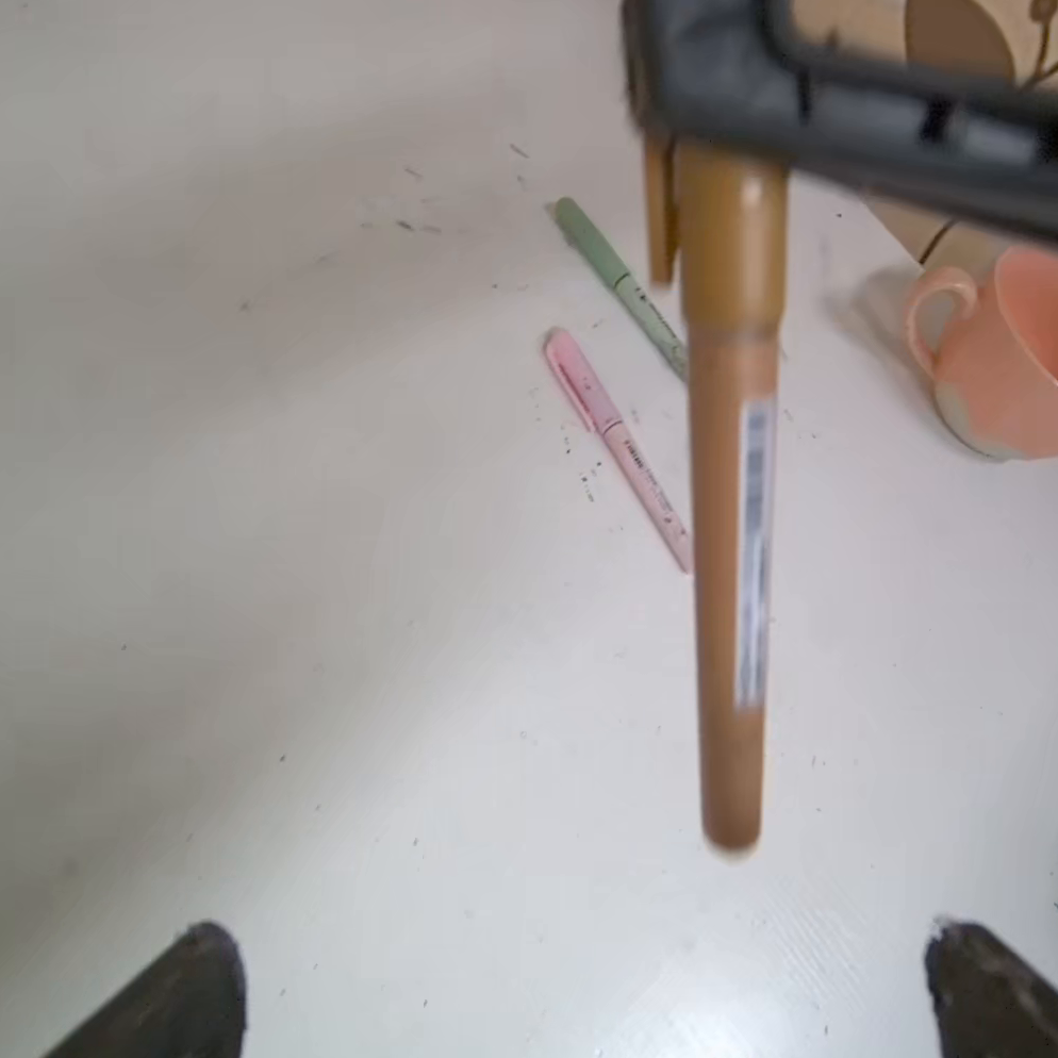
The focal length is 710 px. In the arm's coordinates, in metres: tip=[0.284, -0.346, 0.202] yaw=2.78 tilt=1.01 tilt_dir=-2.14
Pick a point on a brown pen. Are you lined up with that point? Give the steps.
Brown pen: pixel (728, 585)
Where the gripper would land if it went straight down: (415, 979)
Offset right in the picture ≈ 0.012 m
Offset up in the picture ≈ 0.043 m
Picture right, in the arm's axes = (cos(yaw), sin(yaw)) = (cos(2.78), sin(2.78)) = (-0.935, 0.354)
Picture up, in the arm's axes = (-sin(yaw), cos(yaw)) = (-0.354, -0.935)
Move = offset right × picture right + offset up × picture up = 0.012 × (-0.935, 0.354) + 0.043 × (-0.354, -0.935) = (-0.026, -0.036) m
Goal = tip + move = (0.284, -0.346) + (-0.026, -0.036) = (0.258, -0.382) m
Distance to move = √((-0.026)² + (-0.036)²) = 0.044 m
Lined up (within 0.02 m)? 0.044 ≥ 0.02, so no
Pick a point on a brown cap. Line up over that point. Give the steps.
Brown cap: pixel (733, 243)
Where the gripper would land if it went straight down: (415, 979)
Offset right in the picture ≈ 0.000 m
Offset up in the picture ≈ 0.068 m
Picture right, in the arm's axes = (cos(yaw), sin(yaw)) = (cos(2.78), sin(2.78)) = (-0.935, 0.354)
Picture up, in the arm's axes = (-sin(yaw), cos(yaw)) = (-0.354, -0.935)
Move = offset right × picture right + offset up × picture up = 0.000 × (-0.935, 0.354) + 0.068 × (-0.354, -0.935) = (-0.024, -0.064) m
Goal = tip + move = (0.284, -0.346) + (-0.024, -0.064) = (0.260, -0.410) m
Distance to move = √((-0.024)² + (-0.064)²) = 0.068 m
Lined up before the move (within 0.02 m)? 0.068 ≥ 0.02, so no
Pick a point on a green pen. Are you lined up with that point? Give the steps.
Green pen: pixel (616, 282)
Where the gripper would land if it went straight down: (415, 979)
Offset right in the picture ≈ 0.071 m
Offset up in the picture ≈ 0.320 m
Picture right, in the arm's axes = (cos(yaw), sin(yaw)) = (cos(2.78), sin(2.78)) = (-0.935, 0.354)
Picture up, in the arm's axes = (-sin(yaw), cos(yaw)) = (-0.354, -0.935)
Move = offset right × picture right + offset up × picture up = 0.071 × (-0.935, 0.354) + 0.320 × (-0.354, -0.935) = (-0.180, -0.274) m
Goal = tip + move = (0.284, -0.346) + (-0.180, -0.274) = (0.104, -0.620) m
Distance to move = √((-0.180)² + (-0.274)²) = 0.328 m
Lined up (within 0.02 m)? 0.328 ≥ 0.02, so no
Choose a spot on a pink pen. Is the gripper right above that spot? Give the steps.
Pink pen: pixel (616, 447)
Where the gripper would land if it went straight down: (415, 979)
Offset right in the picture ≈ 0.074 m
Offset up in the picture ≈ 0.220 m
Picture right, in the arm's axes = (cos(yaw), sin(yaw)) = (cos(2.78), sin(2.78)) = (-0.935, 0.354)
Picture up, in the arm's axes = (-sin(yaw), cos(yaw)) = (-0.354, -0.935)
Move = offset right × picture right + offset up × picture up = 0.074 × (-0.935, 0.354) + 0.220 × (-0.354, -0.935) = (-0.147, -0.180) m
Goal = tip + move = (0.284, -0.346) + (-0.147, -0.180) = (0.137, -0.526) m
Distance to move = √((-0.147)² + (-0.180)²) = 0.232 m
Lined up (within 0.02 m)? 0.232 ≥ 0.02, so no
